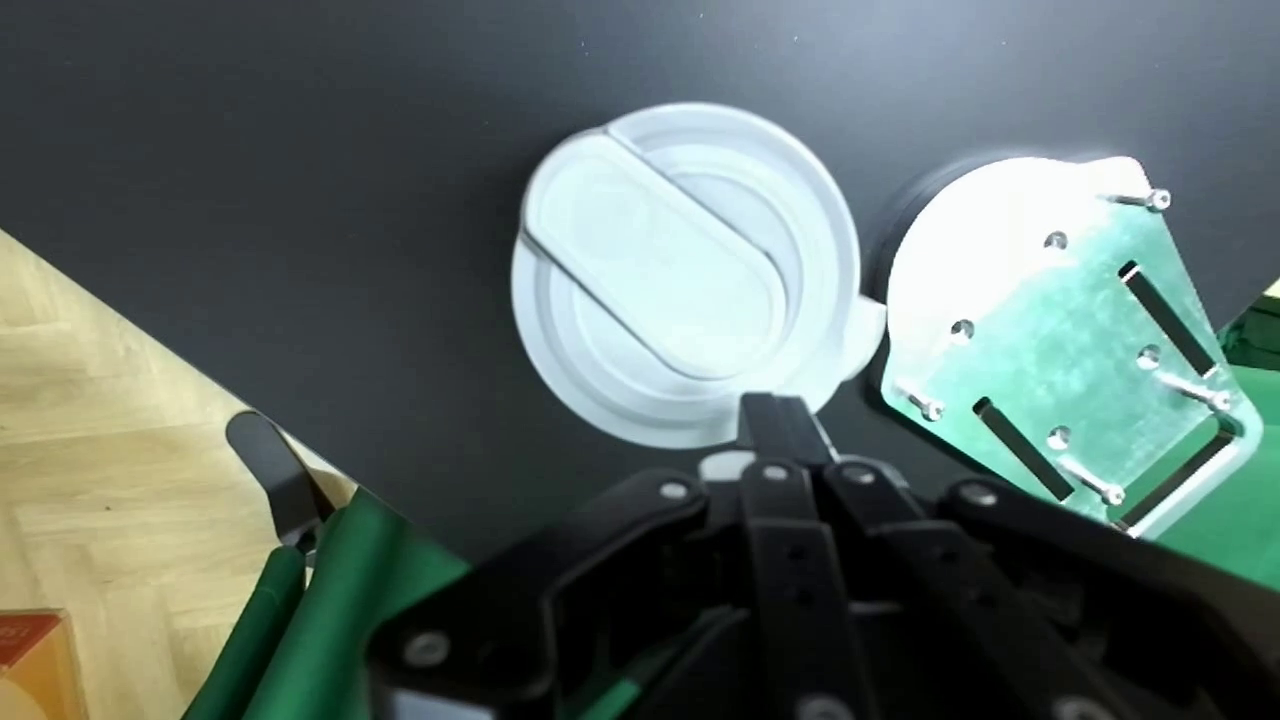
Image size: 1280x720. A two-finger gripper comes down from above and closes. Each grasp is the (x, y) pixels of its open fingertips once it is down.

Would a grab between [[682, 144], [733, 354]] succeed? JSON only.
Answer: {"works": false, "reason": "finger_hits_object"}

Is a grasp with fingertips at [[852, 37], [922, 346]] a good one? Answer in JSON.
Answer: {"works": false, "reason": "misses"}

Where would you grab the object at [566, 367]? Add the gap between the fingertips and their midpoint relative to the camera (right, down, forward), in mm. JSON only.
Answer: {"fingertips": [[681, 83], [732, 401]], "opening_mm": 90, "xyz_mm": [18, -30, 204]}

